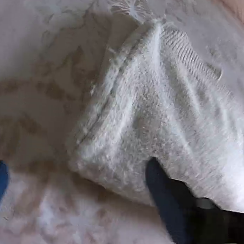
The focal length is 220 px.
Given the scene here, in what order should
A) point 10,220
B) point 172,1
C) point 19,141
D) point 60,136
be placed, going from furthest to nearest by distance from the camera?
point 172,1 > point 60,136 > point 19,141 > point 10,220

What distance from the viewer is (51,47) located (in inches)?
7.47

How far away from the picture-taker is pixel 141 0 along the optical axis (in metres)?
0.34

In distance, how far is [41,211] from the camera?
13.5 cm

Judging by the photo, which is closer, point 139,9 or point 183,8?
point 139,9

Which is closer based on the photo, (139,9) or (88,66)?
(88,66)

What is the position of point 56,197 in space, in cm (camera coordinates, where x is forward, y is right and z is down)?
(14.5, -4.5, 5.6)

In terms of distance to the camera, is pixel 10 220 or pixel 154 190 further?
pixel 10 220

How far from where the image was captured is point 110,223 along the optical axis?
16.3 centimetres

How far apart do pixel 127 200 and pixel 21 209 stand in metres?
0.09

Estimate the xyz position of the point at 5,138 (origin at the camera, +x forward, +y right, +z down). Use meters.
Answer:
(0.137, -0.081, 0.013)

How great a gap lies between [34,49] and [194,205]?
6.94 inches

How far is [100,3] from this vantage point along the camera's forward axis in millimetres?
266

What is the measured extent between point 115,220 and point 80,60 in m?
0.15

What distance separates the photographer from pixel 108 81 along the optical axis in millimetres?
152

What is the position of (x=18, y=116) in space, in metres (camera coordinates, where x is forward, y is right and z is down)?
(0.149, -0.077, -0.004)

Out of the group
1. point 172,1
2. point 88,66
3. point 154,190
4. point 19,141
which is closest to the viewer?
point 154,190

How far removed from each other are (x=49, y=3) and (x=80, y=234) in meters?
0.24

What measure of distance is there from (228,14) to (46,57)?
0.97 meters

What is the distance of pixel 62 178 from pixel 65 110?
0.06m

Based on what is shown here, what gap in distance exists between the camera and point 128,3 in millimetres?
311

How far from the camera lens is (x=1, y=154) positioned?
13.1cm

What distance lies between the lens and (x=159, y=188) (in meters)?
0.10
